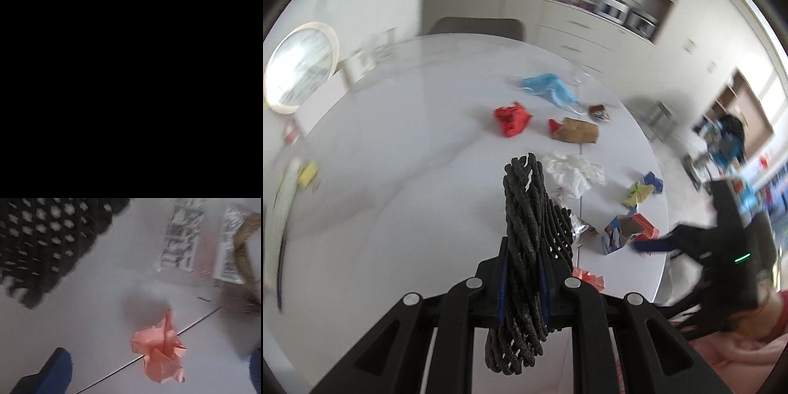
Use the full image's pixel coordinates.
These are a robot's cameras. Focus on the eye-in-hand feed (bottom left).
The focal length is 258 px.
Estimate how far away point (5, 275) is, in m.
0.13
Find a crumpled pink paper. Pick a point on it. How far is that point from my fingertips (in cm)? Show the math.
Where the fingertips would meet: pixel (161, 354), depth ≈ 12.9 cm
Crumpled pink paper: pixel (161, 346), depth ≈ 18.9 cm
Ahead = object depth - fingertip depth = 18.9 - 12.9 = 6.0 cm
Right of the fingertips ≈ 0.0 cm
Down from the fingertips ≈ 1.1 cm
Total distance = √(ahead² + right² + down²) = √(6.0² + 0.0² + 1.1²) = 6.1 cm
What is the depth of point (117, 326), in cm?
21.7
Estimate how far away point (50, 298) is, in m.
0.24
